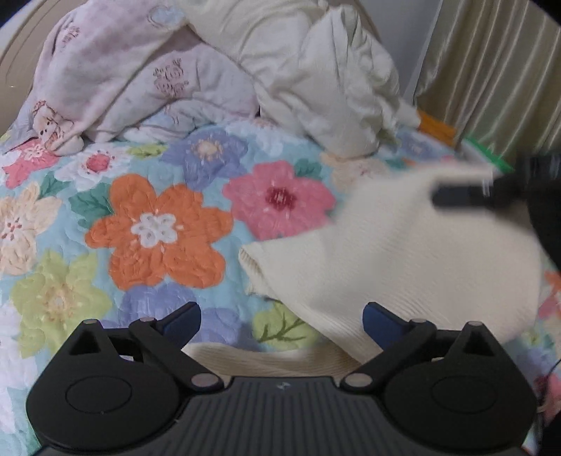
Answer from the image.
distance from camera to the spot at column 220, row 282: 250 mm
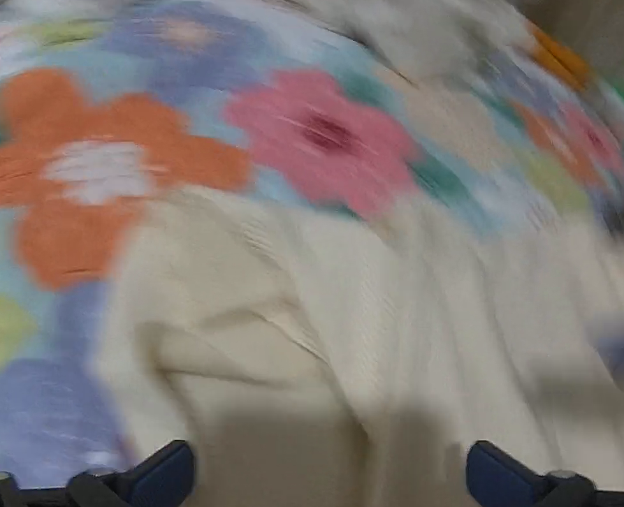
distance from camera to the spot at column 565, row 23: 1111 mm
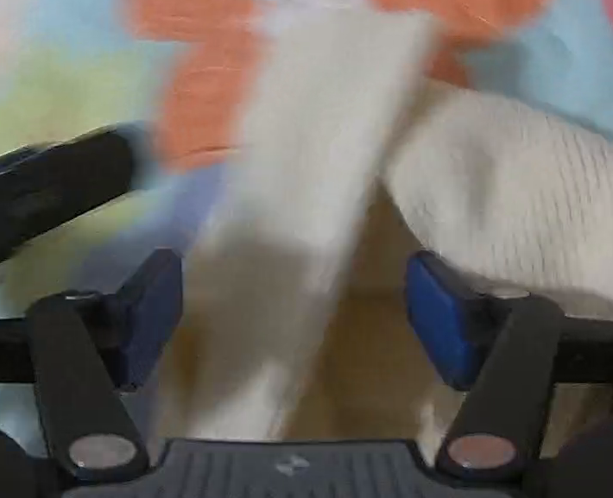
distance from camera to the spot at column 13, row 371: 89 mm
